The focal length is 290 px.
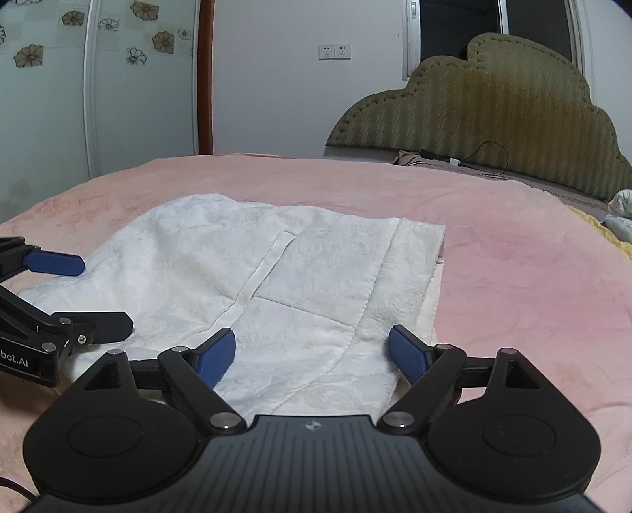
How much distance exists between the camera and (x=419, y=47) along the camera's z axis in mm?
1184

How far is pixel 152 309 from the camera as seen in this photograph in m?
0.163

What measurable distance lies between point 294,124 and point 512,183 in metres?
1.223

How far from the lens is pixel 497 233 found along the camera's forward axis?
1.173ft

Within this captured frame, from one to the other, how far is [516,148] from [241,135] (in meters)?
1.577

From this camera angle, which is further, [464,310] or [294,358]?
[464,310]

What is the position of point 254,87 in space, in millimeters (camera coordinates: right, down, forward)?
(-350, -1045, 1476)

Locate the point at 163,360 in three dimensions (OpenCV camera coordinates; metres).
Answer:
(-0.049, 0.030, 0.083)

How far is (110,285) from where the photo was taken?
0.186 m

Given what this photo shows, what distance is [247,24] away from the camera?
1294 millimetres

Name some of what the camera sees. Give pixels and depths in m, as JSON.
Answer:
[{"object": "pants", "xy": [277, 276], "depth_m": 0.173}]

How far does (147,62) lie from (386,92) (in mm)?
1235

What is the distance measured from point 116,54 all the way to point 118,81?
0.140 meters

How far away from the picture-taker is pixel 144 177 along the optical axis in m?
0.604

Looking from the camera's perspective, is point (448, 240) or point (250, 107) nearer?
point (448, 240)

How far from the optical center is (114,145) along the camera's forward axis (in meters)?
1.021

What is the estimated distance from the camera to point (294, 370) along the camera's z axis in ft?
0.416

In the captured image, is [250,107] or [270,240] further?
[250,107]
